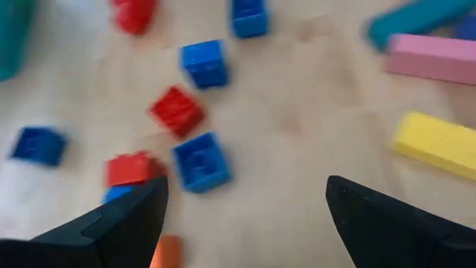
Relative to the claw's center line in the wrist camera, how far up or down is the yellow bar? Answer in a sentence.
You need 0.2 inches up.
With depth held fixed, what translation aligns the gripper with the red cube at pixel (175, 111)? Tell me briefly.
Just 1.9 inches left and 0.5 inches up.
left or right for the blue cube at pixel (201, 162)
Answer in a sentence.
I'm going with left.
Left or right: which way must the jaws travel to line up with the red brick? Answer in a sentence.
It's left for the red brick.
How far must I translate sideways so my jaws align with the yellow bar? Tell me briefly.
Maybe 4.6 inches right.
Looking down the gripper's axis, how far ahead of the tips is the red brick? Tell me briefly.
Roughly 2.5 inches ahead of the tips.
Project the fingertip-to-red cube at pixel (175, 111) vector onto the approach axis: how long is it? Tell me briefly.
Close to 3.9 inches.
